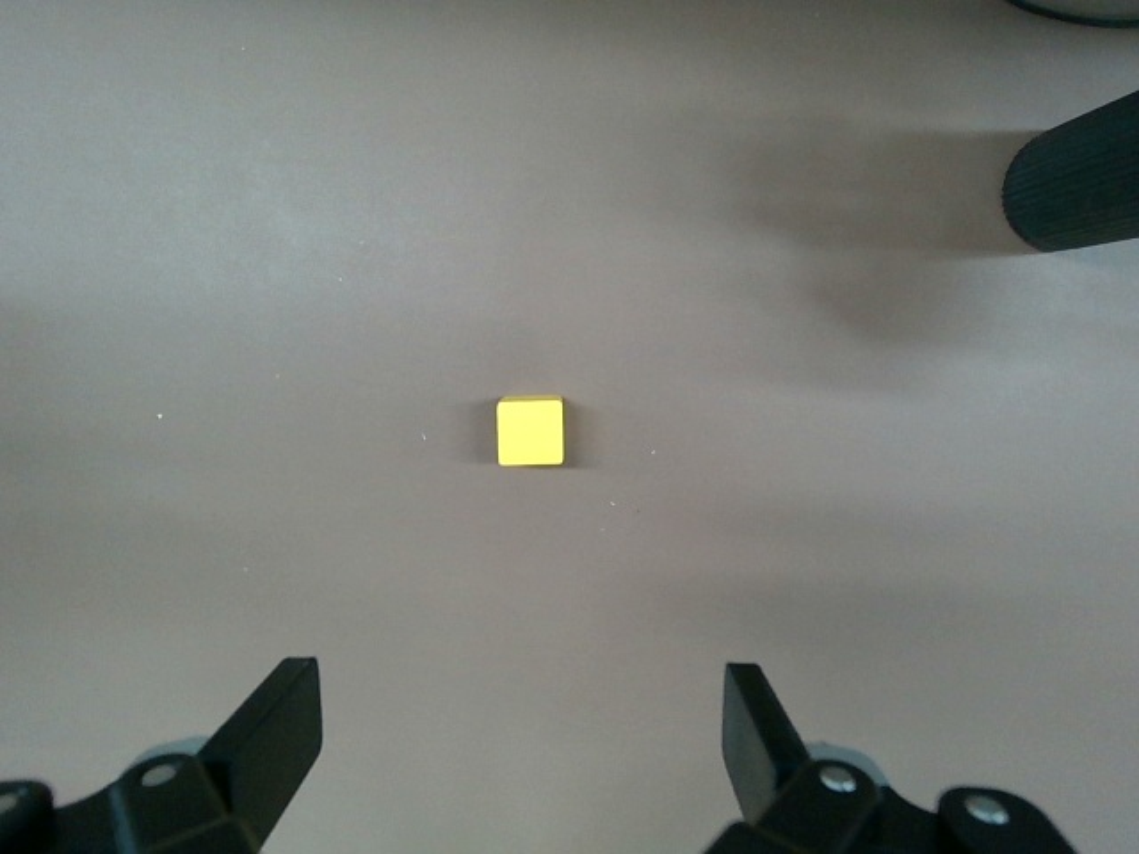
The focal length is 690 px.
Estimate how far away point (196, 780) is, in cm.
11.0
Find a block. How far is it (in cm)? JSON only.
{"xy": [531, 422], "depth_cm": 52.5}
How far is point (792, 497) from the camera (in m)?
0.585
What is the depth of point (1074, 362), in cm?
57.0
